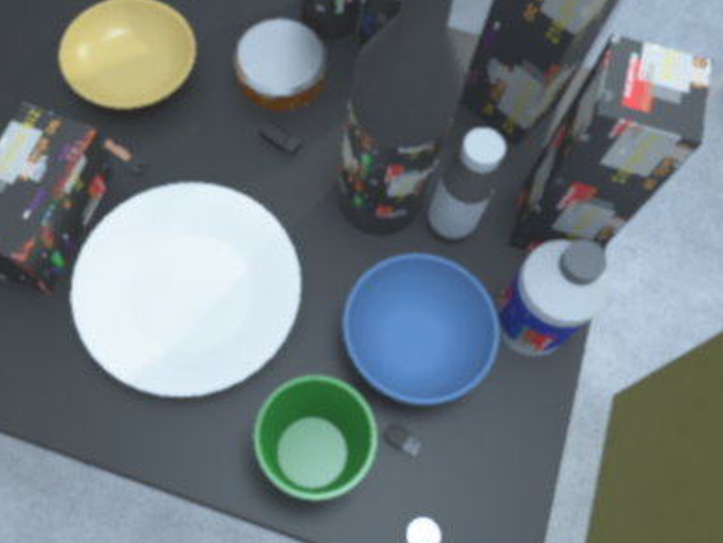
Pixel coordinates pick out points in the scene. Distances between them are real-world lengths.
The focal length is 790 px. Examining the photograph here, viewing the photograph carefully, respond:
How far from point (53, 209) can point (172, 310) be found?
0.410 feet

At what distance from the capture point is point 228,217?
26.70 inches

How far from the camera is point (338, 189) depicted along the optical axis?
0.695 meters

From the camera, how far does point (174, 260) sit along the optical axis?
0.669 m

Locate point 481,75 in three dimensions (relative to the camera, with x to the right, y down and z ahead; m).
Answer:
(0.106, -0.174, 0.706)

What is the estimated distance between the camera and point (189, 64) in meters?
0.716

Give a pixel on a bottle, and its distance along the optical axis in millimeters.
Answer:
(552, 295), 579 millimeters

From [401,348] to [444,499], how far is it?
12.3cm

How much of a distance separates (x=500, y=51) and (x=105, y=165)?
350mm

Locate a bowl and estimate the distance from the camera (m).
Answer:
(420, 329), 0.667 m

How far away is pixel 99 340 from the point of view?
622mm

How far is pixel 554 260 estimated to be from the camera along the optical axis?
57.9 centimetres

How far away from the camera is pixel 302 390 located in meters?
0.581

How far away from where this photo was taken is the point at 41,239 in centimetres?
60.3

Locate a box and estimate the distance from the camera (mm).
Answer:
[32, 198], 603 mm

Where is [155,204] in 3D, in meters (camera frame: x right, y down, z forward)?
(-0.177, -0.058, 0.671)
